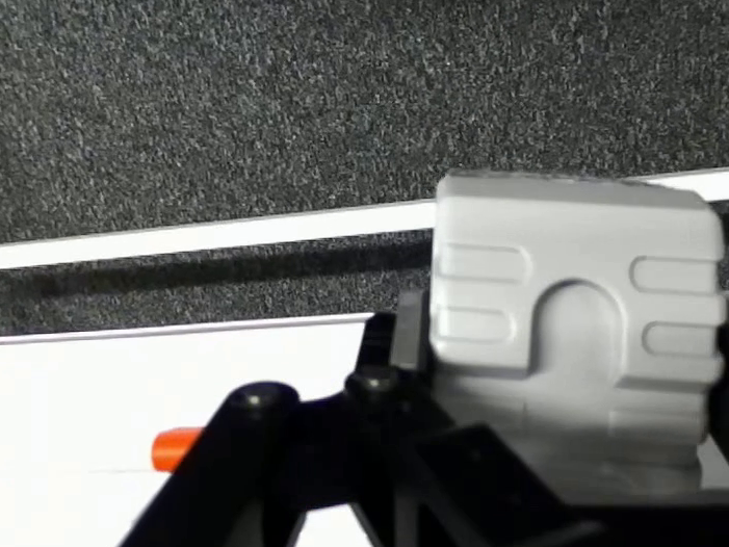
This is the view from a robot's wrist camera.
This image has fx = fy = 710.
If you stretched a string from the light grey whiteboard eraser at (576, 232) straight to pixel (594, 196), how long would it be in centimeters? 1.0 centimetres
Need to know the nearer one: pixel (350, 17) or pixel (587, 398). pixel (587, 398)
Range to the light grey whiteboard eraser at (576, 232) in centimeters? 14.7 centimetres
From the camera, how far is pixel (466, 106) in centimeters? 86.1 centimetres
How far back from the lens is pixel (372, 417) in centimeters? 11.9 centimetres
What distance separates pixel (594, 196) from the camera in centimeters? 15.0 centimetres
